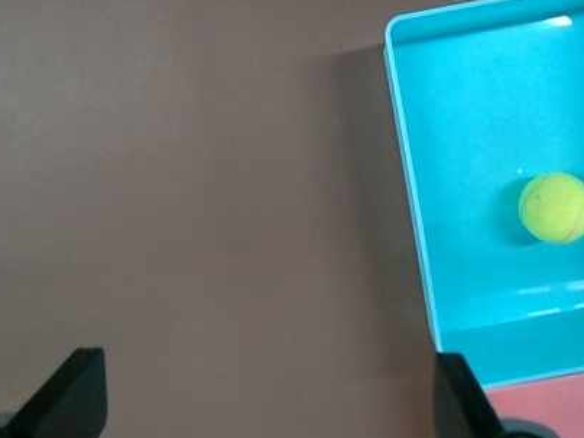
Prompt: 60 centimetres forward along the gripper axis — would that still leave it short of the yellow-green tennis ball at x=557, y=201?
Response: no

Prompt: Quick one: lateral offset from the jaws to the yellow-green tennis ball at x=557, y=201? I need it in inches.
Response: right by 9.2 inches

